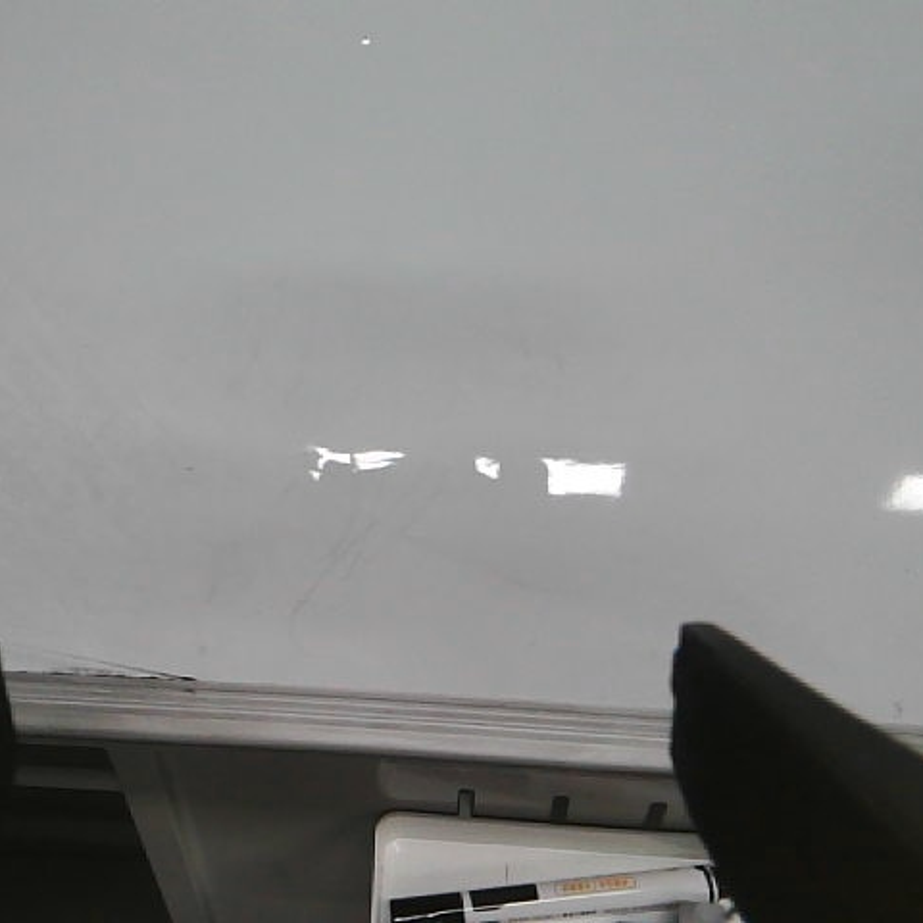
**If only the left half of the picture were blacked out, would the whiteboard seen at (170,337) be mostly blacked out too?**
Yes

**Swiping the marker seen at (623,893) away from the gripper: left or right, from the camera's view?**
Right

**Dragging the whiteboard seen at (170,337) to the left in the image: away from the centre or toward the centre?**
Away from the centre

